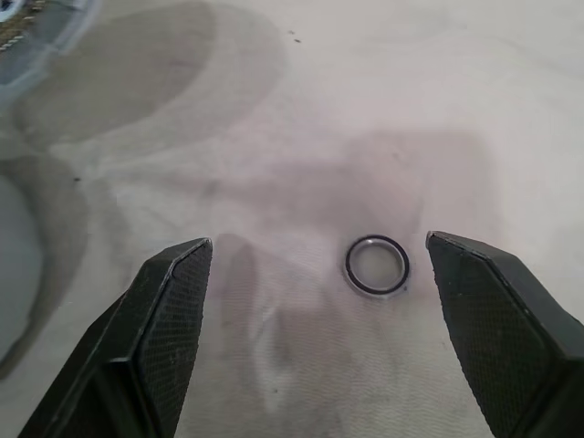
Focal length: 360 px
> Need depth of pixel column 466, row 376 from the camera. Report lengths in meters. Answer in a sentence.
Relative to the camera, pixel column 466, row 376 sits at a depth of 0.078 meters.
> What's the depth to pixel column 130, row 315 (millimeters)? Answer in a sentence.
Along the camera's viewing axis, pixel column 130, row 315 is 64 millimeters out.
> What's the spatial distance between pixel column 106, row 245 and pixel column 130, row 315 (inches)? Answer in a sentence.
The estimated distance from pixel column 130, row 315 to pixel column 106, row 245 is 2.9 inches.
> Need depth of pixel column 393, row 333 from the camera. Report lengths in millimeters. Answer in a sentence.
The distance from the camera to pixel column 393, row 333 is 109 millimeters.
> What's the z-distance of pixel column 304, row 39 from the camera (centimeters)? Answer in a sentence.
Along the camera's viewing axis, pixel column 304, row 39 is 17.4 centimeters out.
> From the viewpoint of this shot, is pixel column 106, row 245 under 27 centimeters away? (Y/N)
Y
